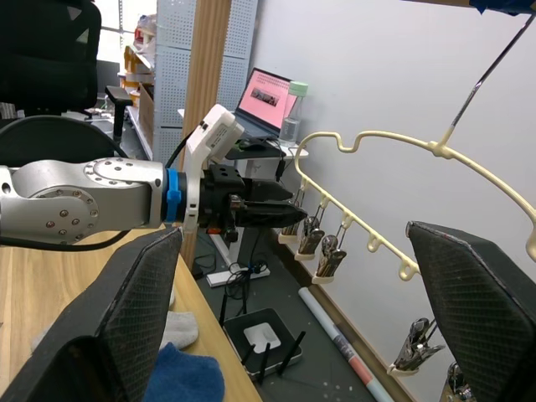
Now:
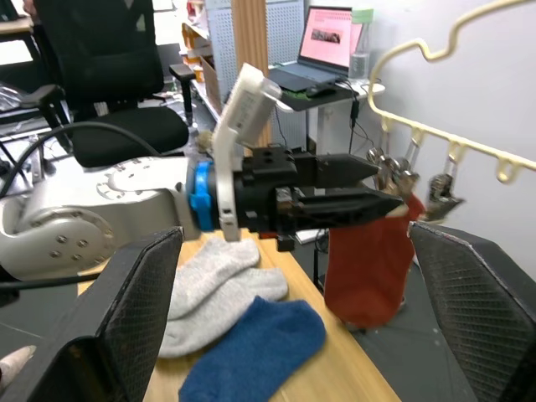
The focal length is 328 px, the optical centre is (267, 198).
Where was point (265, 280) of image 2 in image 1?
[177, 324]
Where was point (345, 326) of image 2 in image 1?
[247, 374]
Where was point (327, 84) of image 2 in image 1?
[259, 140]
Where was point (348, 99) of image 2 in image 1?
[276, 157]
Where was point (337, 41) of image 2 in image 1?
[273, 104]
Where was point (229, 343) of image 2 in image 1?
hidden
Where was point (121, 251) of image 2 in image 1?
on the gripper
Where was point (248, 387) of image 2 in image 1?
out of view
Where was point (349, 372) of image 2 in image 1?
out of view
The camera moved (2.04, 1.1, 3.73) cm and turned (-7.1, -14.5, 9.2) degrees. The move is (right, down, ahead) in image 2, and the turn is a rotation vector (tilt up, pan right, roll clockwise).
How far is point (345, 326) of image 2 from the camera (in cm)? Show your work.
In image 1: (247, 374)
Lens distortion: small
With the camera's turn undone = (247, 374) rotated by (7.1, 14.5, -9.2) degrees = (354, 323)
Parallax in x = 354 - 345 = 9 px, too small to triangulate
Depth by eye ≈ 40.7 cm
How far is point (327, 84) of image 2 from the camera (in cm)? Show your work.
In image 1: (259, 140)
Lens distortion: small
With the camera's turn undone = (259, 140) rotated by (7.1, 14.5, -9.2) degrees = (331, 90)
Parallax in y = 90 - 84 = 6 px, too small to triangulate
Depth by eye ≈ 117.0 cm
